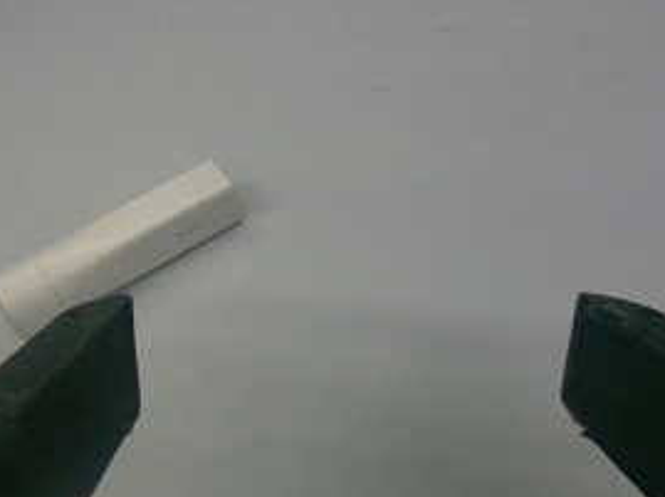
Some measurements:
object length the tube (inches): 3
object width the tube (inches): 1
measured depth of the tube (inches): 7
